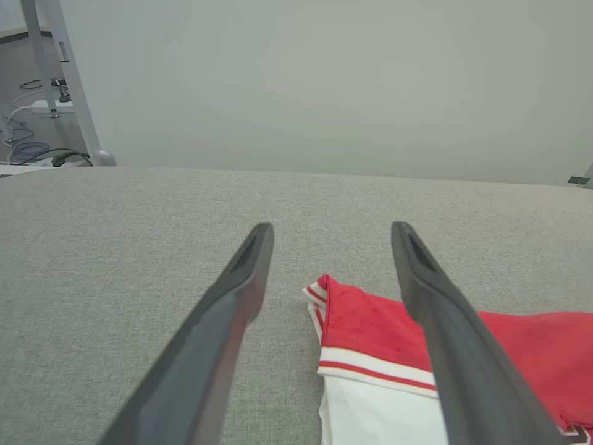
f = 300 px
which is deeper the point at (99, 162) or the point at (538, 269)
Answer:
The point at (99, 162).
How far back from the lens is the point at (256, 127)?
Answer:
Approximately 637 mm.
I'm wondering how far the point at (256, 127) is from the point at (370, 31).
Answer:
Approximately 286 mm.
